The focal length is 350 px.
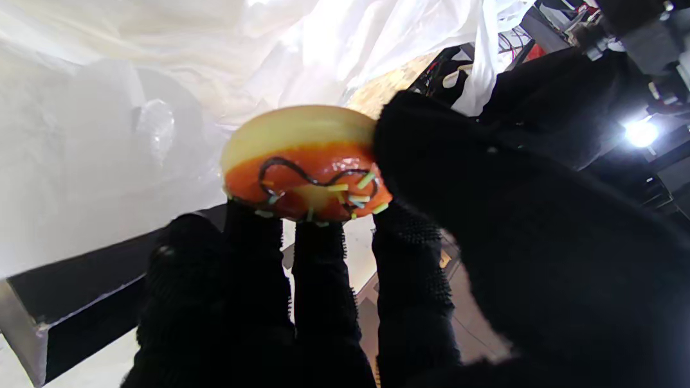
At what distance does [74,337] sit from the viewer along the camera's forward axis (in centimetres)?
25.6

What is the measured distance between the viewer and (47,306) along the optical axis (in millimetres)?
153

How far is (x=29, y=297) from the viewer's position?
15.1 cm

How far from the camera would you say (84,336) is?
0.263 metres

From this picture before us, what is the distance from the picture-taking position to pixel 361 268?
72.6 cm

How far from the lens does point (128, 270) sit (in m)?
0.179
